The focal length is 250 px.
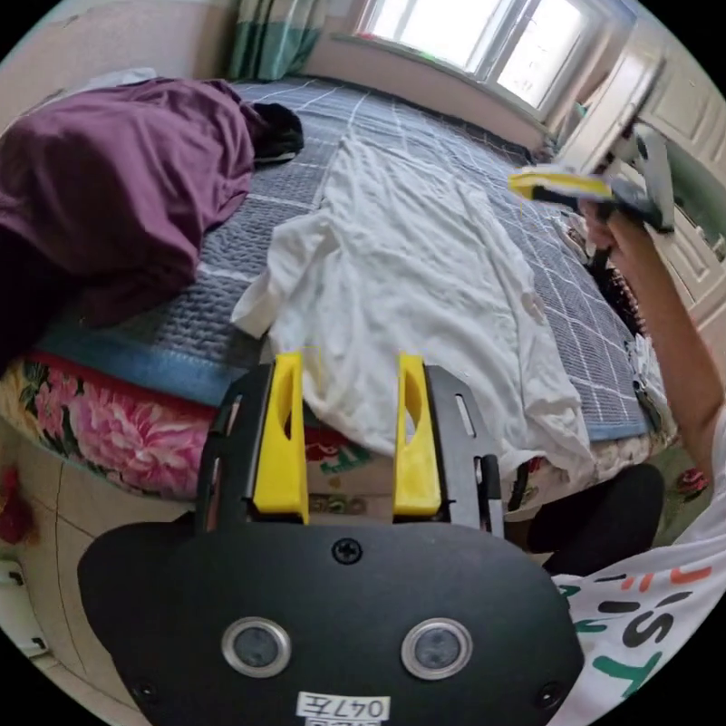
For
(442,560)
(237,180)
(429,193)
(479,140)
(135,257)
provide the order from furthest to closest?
1. (479,140)
2. (429,193)
3. (237,180)
4. (135,257)
5. (442,560)

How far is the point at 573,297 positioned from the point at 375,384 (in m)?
0.728

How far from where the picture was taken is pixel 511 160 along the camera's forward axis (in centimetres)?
140.9

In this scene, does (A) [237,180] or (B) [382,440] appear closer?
(B) [382,440]

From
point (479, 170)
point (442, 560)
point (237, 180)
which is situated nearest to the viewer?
point (442, 560)

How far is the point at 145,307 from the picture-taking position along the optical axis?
0.645ft

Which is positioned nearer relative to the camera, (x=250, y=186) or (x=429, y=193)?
(x=250, y=186)

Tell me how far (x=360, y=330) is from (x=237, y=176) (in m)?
0.324

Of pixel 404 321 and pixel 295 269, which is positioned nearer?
pixel 295 269

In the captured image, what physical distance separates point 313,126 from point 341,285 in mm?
692

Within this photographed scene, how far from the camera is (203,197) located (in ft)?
0.737

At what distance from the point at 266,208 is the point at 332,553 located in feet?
1.347

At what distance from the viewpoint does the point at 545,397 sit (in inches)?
12.08

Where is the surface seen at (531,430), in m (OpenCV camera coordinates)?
(0.223, 0.089, 0.290)

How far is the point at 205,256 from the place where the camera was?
0.248 metres

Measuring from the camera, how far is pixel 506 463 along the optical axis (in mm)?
235

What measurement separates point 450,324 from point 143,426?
0.349 metres

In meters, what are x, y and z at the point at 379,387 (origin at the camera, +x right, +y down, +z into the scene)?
(0.015, 0.023, 0.234)

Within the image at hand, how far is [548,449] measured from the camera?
289mm

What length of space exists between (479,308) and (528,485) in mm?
266

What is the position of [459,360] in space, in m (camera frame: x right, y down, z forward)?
(0.115, -0.003, 0.290)

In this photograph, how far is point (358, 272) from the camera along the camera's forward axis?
29.4 centimetres

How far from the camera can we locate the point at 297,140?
1.340 feet
